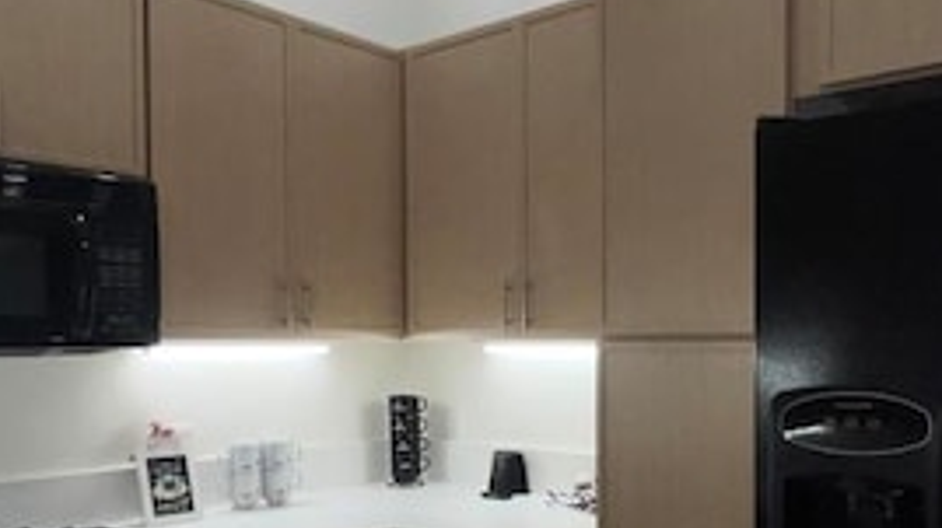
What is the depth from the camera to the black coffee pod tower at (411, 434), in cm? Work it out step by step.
Edge pixels: (405, 393), (410, 487)
True span across the line of sight ≈ 31.8 cm
Span in pixels = sqrt((410 - 405)^2 + (487 - 393)^2) = 94 px
Focal length ≈ 940 px
Depth = focal length * true span / span in pixels = 940 * 31.8 / 94 = 318.0 cm
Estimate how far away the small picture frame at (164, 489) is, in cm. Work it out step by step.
Edge pixels: (167, 451), (167, 518)
True span across the line of sight ≈ 19.0 cm
Span in pixels = 518 - 451 = 67 px
Depth = focal length * true span / span in pixels = 940 * 19.0 / 67 = 266.6 cm
